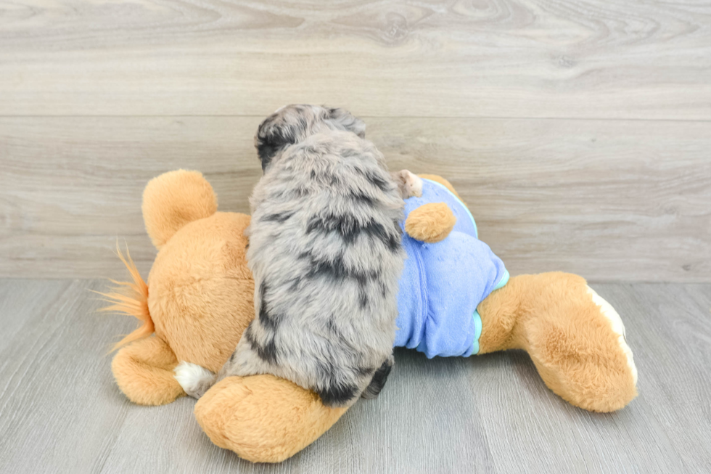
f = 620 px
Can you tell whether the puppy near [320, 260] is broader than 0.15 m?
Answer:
no
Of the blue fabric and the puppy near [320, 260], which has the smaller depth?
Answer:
The puppy, I think.
